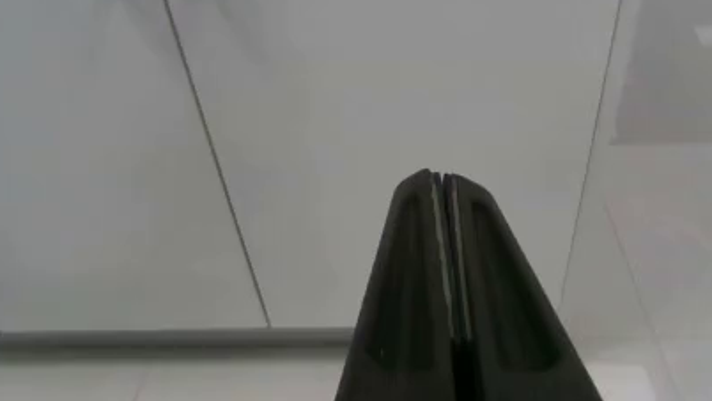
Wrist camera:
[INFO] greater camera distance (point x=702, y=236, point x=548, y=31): point x=702, y=236
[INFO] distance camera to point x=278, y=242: 27.9 inches
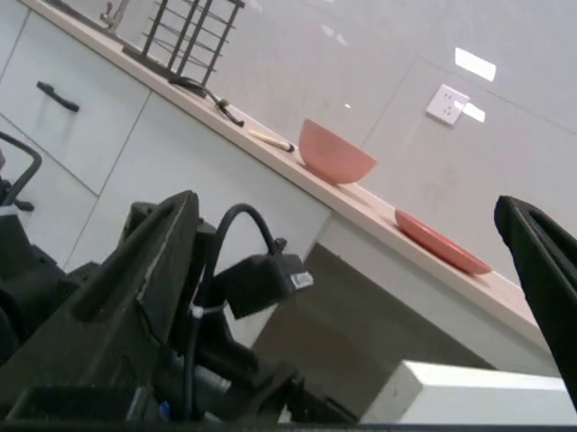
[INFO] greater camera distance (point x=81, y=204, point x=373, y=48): point x=373, y=48
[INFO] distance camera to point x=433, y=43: 41.0 inches
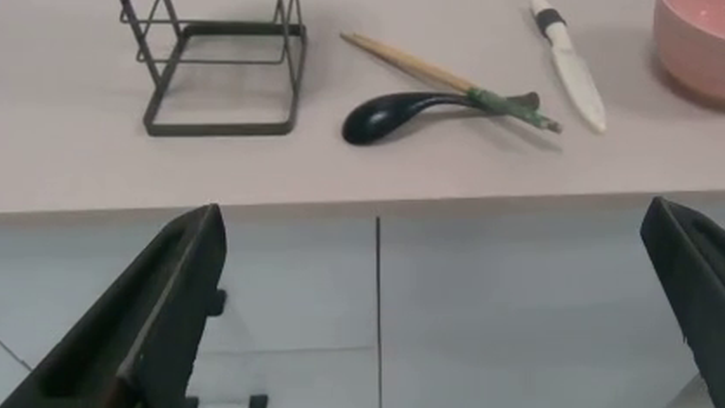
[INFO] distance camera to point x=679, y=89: 19.5 inches
